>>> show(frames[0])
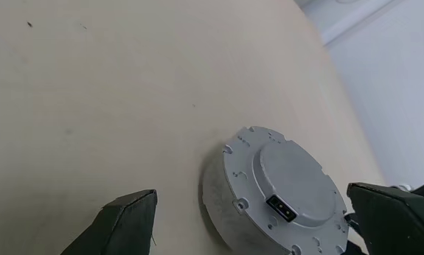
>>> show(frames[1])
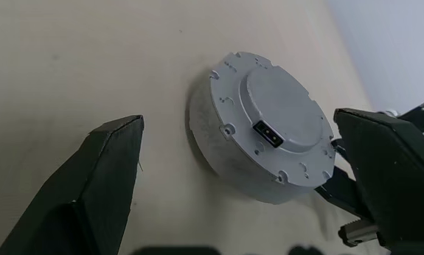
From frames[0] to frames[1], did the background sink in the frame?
no
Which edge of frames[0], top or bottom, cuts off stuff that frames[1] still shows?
bottom
